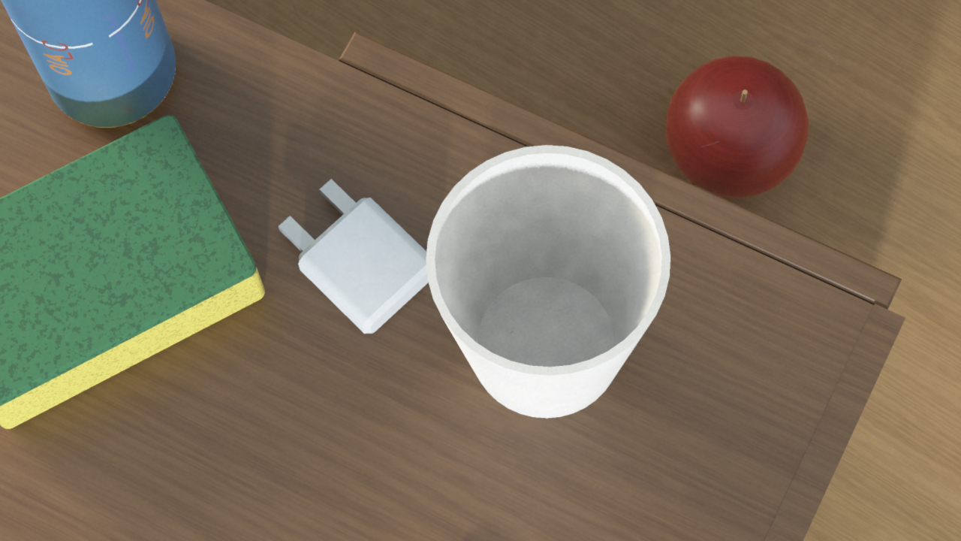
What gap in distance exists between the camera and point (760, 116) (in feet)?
3.459

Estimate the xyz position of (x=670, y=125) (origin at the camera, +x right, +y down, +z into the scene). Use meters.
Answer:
(0.097, -0.074, 1.078)

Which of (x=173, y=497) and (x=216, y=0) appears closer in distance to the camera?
(x=173, y=497)

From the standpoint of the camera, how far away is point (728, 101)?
3.466 ft

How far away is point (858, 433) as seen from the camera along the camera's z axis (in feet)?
3.502

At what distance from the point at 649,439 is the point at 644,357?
3.2 cm

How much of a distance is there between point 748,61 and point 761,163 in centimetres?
5.4

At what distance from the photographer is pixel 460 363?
2.671 feet

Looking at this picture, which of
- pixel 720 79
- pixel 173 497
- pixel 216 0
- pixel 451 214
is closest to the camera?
pixel 451 214

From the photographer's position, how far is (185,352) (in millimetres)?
818

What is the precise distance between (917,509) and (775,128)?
7.99 inches

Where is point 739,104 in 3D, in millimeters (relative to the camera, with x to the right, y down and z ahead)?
(129, -83, 1055)

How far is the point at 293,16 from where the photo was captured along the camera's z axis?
1.151 m

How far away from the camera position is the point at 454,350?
0.816 meters

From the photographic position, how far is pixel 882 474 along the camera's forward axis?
41.73 inches

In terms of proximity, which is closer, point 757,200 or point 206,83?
point 206,83

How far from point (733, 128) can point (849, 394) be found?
0.274 meters
